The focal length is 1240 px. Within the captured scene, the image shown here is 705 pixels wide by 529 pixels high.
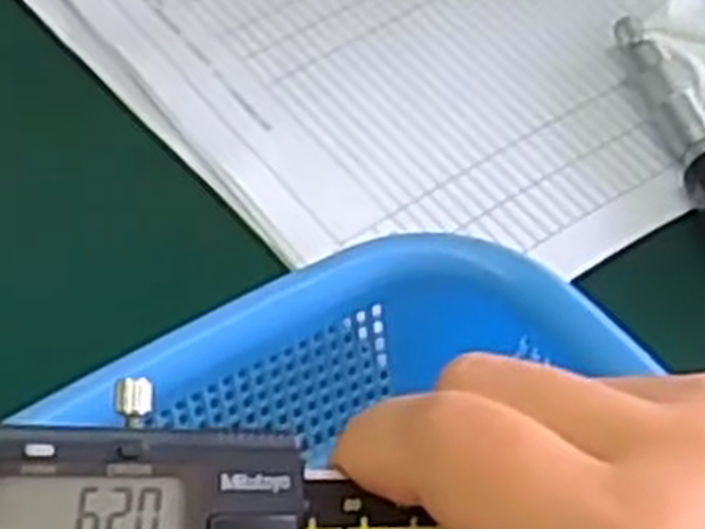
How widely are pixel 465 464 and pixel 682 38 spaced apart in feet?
1.081

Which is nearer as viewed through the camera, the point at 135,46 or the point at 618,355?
the point at 618,355

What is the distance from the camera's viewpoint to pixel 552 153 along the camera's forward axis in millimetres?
466

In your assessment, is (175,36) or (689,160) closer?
(689,160)

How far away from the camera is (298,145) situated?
47.0 centimetres

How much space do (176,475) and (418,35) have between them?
33.5 centimetres

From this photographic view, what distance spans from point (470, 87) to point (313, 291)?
0.168 meters

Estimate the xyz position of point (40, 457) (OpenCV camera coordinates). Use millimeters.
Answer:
(-47, 29, 185)

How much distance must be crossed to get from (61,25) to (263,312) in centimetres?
21.5

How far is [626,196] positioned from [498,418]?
0.265 meters

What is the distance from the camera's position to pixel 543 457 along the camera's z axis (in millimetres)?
196

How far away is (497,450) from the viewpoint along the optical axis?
7.77 inches

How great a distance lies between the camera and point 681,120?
0.456 m

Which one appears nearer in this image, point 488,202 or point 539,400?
point 539,400

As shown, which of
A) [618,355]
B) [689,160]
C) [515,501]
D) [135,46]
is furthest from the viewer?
[135,46]

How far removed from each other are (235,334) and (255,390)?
19 millimetres

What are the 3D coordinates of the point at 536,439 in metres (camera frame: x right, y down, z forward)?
(0.030, 0.028, 0.199)

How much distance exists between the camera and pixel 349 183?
0.458 m

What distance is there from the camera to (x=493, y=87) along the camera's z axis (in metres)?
0.487

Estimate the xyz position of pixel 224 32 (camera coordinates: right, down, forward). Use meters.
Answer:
(-0.051, -0.092, 0.503)

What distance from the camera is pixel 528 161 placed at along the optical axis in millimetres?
463

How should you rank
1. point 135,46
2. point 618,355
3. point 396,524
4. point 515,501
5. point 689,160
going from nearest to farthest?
point 515,501 < point 396,524 < point 618,355 < point 689,160 < point 135,46

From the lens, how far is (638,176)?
457 millimetres
